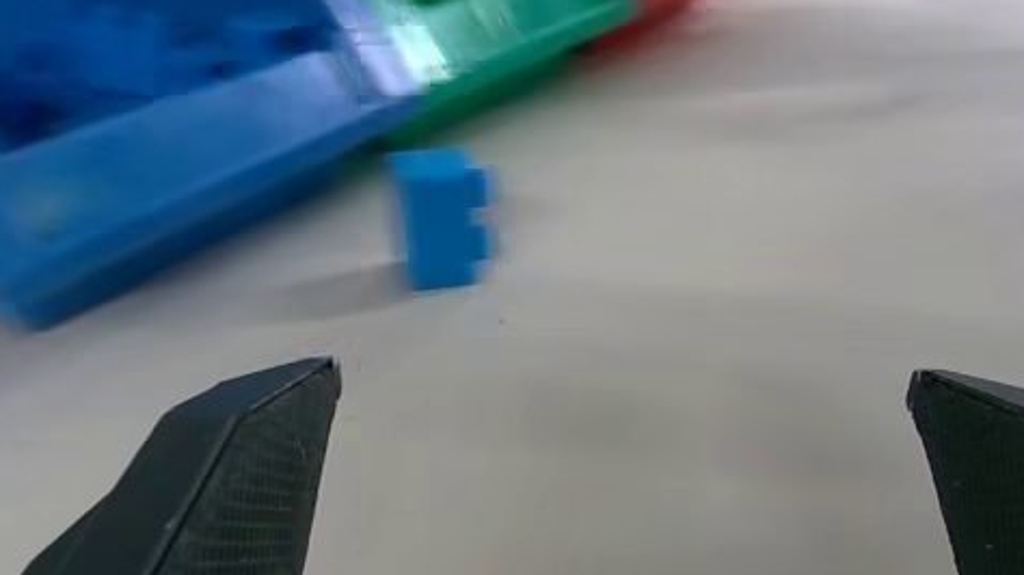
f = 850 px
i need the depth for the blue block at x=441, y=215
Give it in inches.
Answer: 8.3 inches
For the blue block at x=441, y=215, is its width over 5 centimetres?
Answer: no
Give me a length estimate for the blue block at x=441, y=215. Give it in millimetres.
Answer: 35 millimetres
